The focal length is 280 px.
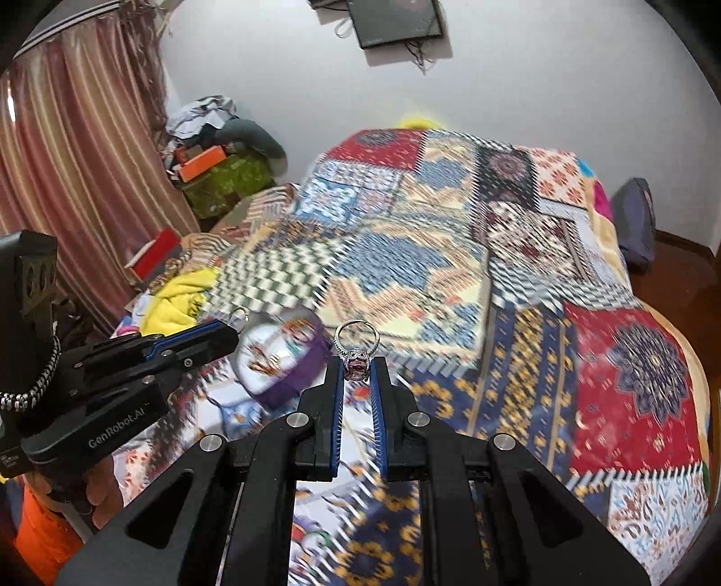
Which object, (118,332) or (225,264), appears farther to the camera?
(118,332)

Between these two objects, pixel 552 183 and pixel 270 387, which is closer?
pixel 270 387

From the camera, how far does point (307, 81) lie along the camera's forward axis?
1.16 m

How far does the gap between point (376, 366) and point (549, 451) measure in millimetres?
163

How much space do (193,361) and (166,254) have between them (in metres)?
1.24

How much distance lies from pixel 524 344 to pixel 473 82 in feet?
4.25

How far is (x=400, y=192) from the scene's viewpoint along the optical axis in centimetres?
56.8

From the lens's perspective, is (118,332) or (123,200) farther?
(123,200)

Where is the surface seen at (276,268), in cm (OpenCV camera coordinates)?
(-9.9, -3.9, 35.4)

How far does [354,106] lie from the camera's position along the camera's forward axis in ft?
3.98

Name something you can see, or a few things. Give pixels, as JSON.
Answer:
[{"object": "stone-set ring", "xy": [357, 345]}]

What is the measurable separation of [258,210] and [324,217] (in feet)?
2.05

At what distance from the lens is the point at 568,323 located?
0.634ft

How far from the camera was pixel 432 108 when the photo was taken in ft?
3.54

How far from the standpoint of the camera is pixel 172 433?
0.841ft

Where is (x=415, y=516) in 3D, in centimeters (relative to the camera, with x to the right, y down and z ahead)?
(4.6, 15.8, 15.2)

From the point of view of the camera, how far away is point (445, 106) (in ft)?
3.42

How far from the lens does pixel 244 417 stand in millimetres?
232
